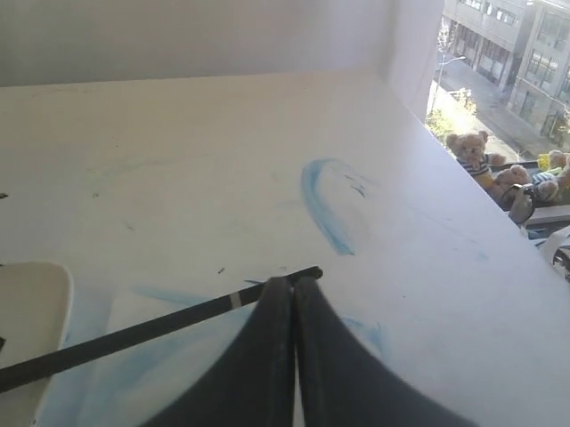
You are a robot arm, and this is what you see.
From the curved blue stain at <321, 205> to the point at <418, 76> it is 503 mm.
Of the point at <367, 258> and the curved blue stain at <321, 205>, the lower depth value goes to the point at <367, 258>.
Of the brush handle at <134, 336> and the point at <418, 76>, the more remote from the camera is the point at <418, 76>.
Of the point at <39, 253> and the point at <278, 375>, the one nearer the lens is the point at <278, 375>.
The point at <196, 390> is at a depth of 69 mm.
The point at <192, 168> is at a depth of 467 mm.
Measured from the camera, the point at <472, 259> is 361 mm away.
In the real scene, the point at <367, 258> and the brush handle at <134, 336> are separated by 185 mm, point to point.
